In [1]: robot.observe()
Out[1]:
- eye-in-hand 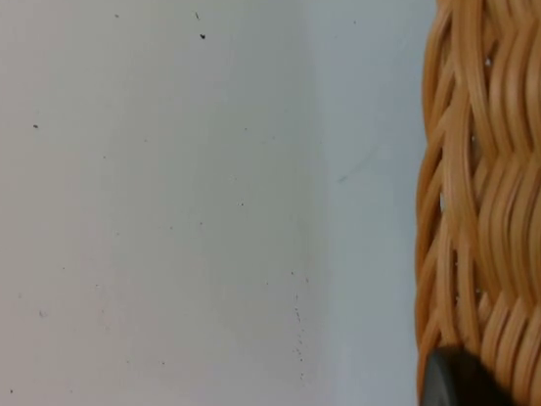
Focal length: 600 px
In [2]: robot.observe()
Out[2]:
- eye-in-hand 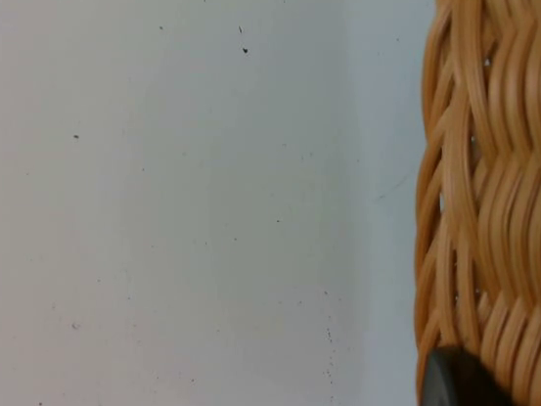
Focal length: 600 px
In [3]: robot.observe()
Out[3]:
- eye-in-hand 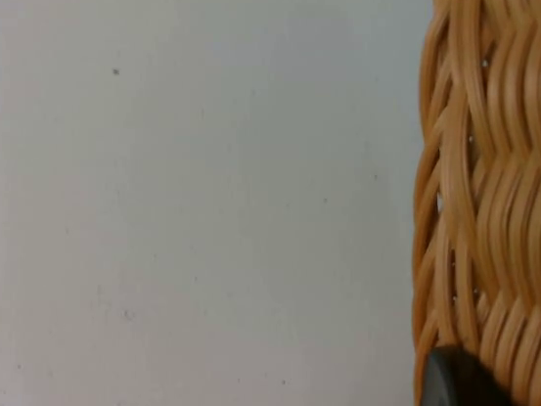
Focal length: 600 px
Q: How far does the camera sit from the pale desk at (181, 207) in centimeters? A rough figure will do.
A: 21 cm
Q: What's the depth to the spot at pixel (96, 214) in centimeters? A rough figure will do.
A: 20 cm
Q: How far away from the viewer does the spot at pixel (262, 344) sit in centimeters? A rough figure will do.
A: 22 cm
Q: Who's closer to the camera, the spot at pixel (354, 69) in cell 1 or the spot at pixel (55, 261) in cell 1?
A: The spot at pixel (55, 261) in cell 1
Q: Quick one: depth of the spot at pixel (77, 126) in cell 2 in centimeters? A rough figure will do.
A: 27 cm
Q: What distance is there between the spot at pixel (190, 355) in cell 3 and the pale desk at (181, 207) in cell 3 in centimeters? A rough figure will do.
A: 5 cm
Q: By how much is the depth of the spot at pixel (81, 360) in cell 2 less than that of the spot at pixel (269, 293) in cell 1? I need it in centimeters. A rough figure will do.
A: 6 cm
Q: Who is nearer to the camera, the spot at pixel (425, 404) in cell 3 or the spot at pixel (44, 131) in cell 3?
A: The spot at pixel (425, 404) in cell 3
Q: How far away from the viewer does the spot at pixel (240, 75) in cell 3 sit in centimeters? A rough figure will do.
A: 22 cm
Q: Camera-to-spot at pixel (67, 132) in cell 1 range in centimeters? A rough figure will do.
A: 28 cm
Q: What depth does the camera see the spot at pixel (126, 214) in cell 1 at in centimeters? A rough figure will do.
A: 29 cm
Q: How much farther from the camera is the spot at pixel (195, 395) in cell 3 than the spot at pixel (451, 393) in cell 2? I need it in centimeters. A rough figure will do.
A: 11 cm
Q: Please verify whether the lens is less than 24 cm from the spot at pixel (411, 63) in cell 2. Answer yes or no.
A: No
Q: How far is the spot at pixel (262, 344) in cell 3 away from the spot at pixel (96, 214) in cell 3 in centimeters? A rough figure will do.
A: 8 cm
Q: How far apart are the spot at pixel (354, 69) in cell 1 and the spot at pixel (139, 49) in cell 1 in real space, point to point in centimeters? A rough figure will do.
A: 14 cm
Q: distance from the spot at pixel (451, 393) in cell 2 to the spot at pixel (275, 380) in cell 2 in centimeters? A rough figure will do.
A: 23 cm
